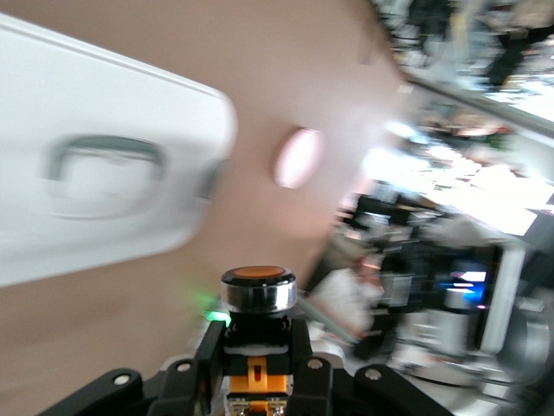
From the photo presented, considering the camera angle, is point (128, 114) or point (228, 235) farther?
point (228, 235)

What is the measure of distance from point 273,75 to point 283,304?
2.174 ft

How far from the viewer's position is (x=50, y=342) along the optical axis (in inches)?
23.84

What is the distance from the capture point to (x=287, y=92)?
31.23 inches

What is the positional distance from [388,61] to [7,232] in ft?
3.950

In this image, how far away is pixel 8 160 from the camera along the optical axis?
10.85 inches

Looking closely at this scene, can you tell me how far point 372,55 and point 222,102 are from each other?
31.03 inches

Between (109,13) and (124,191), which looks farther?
(109,13)

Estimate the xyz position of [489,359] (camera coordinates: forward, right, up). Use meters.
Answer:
(0.340, 0.215, -0.151)

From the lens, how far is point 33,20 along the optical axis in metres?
0.359

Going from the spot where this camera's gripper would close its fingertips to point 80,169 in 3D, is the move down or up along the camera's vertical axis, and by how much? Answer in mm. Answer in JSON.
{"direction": "up", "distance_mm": 104}

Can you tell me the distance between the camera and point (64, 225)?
0.343 metres

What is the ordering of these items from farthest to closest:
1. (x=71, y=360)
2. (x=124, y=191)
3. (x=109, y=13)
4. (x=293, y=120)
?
(x=293, y=120) → (x=71, y=360) → (x=109, y=13) → (x=124, y=191)

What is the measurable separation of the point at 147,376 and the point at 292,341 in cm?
99.6

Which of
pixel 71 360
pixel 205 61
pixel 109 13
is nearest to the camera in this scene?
pixel 109 13

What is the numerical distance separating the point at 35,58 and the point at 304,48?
608 millimetres

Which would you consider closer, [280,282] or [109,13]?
[280,282]

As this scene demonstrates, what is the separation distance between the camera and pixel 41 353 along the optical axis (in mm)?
599

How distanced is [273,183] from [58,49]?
0.714 meters

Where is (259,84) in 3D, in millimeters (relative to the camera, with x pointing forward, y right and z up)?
(697, -43, 265)

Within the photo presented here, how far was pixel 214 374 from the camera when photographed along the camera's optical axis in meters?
0.133

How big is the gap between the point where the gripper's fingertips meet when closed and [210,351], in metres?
0.038

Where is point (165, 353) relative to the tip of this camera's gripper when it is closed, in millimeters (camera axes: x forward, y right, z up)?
(812, -323, -351)

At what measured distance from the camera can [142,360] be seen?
0.890 meters

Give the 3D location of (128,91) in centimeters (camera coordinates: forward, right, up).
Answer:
(33.0, -15.0, 11.9)

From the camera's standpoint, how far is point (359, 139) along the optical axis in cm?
134.4

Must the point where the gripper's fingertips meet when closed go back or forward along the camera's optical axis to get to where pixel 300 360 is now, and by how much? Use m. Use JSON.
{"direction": "back", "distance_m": 0.043}
